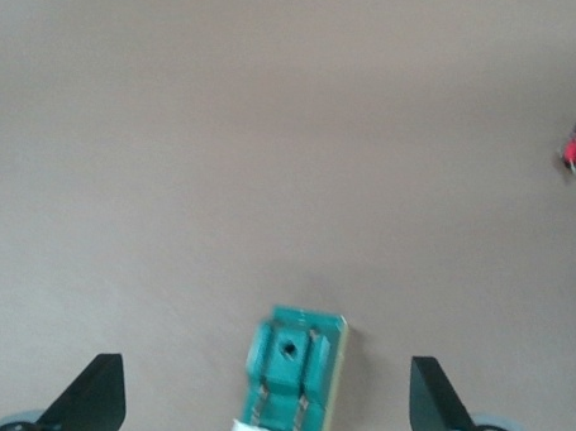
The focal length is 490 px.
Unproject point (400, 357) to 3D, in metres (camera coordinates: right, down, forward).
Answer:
(0.069, 0.086, 0.300)

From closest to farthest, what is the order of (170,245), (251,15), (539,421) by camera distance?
(539,421) < (170,245) < (251,15)

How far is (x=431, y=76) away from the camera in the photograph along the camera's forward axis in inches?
15.39

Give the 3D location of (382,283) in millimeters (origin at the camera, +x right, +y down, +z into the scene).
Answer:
(63, 45, 323)

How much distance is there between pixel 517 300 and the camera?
30.0 cm

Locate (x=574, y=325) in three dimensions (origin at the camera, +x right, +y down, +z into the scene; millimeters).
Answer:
(169, 65, 287)

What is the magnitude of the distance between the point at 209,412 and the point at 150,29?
1.214ft

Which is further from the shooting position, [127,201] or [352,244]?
[127,201]

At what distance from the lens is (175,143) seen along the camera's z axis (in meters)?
0.415

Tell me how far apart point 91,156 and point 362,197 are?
240mm

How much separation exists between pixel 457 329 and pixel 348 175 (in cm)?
13.3

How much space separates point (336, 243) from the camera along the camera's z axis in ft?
1.125

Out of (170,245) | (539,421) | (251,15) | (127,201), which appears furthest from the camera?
(251,15)

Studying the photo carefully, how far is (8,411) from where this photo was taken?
0.338m

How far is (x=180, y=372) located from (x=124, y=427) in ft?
0.155

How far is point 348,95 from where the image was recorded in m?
0.400

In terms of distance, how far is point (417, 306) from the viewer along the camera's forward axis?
1.022ft

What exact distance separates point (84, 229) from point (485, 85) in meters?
0.337

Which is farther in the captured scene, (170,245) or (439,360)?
(170,245)

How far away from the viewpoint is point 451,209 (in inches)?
13.23

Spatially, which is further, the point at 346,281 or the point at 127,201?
the point at 127,201

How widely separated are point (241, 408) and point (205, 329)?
5.8cm

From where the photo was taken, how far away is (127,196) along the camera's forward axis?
40.0cm
